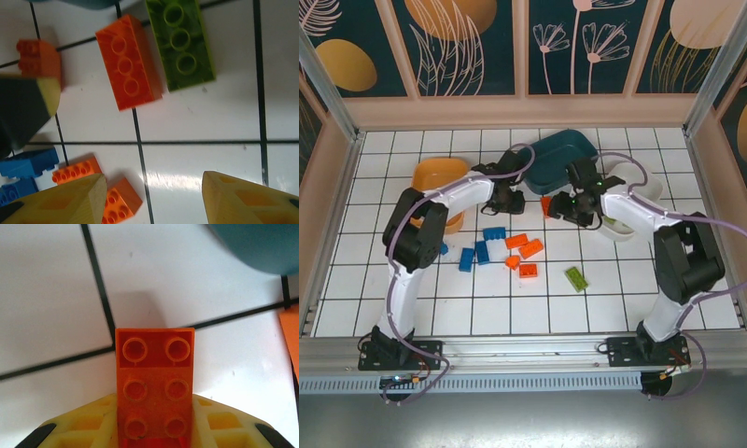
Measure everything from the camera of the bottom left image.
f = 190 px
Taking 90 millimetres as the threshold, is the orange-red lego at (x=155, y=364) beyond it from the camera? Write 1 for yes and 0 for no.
0
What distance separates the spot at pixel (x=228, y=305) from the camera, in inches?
4.0 inches
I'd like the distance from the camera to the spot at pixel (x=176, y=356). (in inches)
2.8 inches
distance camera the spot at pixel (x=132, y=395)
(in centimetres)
7.2 centimetres
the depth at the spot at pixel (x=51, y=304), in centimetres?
9.0 centimetres
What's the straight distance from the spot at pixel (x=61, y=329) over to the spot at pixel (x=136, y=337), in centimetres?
4.4 centimetres
